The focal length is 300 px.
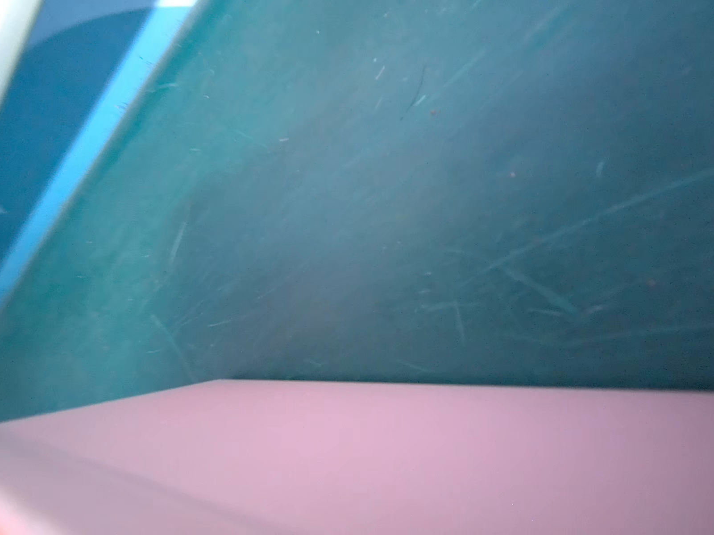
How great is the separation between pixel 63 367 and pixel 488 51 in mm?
318

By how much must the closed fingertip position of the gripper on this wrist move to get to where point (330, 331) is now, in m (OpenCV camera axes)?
(-0.009, -0.026, 0.016)

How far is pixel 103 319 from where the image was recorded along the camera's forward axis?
191mm

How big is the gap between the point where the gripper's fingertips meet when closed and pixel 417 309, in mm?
42

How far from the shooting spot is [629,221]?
77 mm

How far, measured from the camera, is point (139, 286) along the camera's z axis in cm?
17.4

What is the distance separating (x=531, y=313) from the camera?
8.5cm

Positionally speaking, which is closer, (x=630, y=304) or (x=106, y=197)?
(x=630, y=304)

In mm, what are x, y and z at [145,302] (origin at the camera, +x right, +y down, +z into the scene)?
(-126, 19, 170)

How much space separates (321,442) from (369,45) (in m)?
0.124

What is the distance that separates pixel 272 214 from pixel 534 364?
106mm

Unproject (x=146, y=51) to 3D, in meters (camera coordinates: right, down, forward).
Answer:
(-0.137, -0.131, 0.182)

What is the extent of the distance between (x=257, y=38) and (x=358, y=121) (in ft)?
0.252

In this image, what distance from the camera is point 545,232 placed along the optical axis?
0.085m

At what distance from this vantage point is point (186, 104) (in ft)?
0.539

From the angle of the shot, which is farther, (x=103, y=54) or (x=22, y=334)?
(x=22, y=334)

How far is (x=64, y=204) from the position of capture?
0.770 feet

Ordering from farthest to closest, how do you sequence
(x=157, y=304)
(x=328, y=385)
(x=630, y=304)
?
(x=157, y=304), (x=328, y=385), (x=630, y=304)

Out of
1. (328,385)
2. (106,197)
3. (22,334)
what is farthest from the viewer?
(22,334)

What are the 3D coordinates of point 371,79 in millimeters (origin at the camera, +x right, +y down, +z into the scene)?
(5, -65, 111)

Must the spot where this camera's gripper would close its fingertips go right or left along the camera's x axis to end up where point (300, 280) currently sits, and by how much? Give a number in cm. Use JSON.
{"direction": "left", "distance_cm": 2.2}

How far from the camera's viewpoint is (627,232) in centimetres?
7.7

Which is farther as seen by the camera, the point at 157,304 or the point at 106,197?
the point at 106,197

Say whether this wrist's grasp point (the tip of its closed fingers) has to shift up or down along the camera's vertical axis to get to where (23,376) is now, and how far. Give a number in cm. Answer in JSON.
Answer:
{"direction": "down", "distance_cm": 4.3}

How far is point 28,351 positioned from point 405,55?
0.368 metres

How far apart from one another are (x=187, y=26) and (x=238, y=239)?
0.133 metres

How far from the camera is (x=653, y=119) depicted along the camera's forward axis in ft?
0.249
